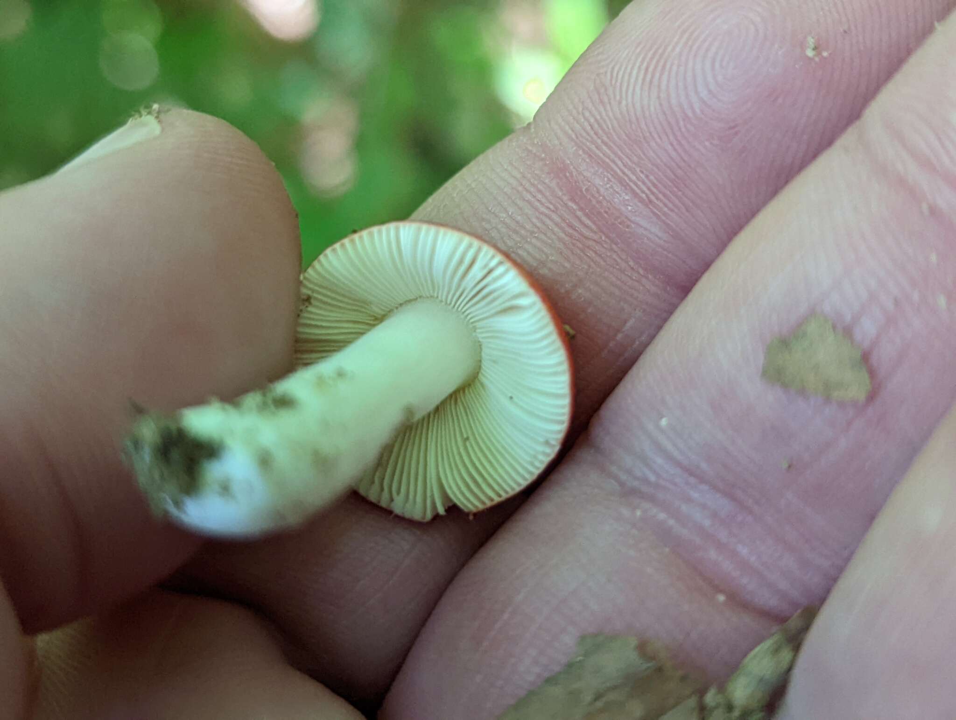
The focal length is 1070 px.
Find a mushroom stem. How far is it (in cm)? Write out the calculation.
Pixel: (303, 427)
Opposite edges: (151, 504), (475, 337)
Apparent span = √((475 − 151)² + (504 − 337)²) = 365 px
Real span ≈ 2.1 cm
Distance from the camera = focal length × real span ÷ apparent span = 1070 × 2.1 ÷ 365 = 6.2 cm
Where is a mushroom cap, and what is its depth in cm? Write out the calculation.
Pixel: (482, 408)
Opposite edges: (376, 228), (519, 489)
Apparent span = √((519 − 376)² + (489 − 228)²) = 298 px
Real span ≈ 2.1 cm
Distance from the camera = focal length × real span ÷ apparent span = 1070 × 2.1 ÷ 298 = 7.5 cm
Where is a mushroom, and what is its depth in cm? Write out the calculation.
Pixel: (377, 394)
Opposite edges: (148, 497), (553, 314)
Apparent span = √((553 − 148)² + (497 − 314)²) = 444 px
Real span ≈ 2.9 cm
Distance from the camera = focal length × real span ÷ apparent span = 1070 × 2.9 ÷ 444 = 7.0 cm
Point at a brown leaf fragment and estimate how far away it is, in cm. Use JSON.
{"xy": [818, 363], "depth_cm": 6.7}
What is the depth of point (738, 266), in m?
0.072
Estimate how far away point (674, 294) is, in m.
0.079
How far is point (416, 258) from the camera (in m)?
0.069
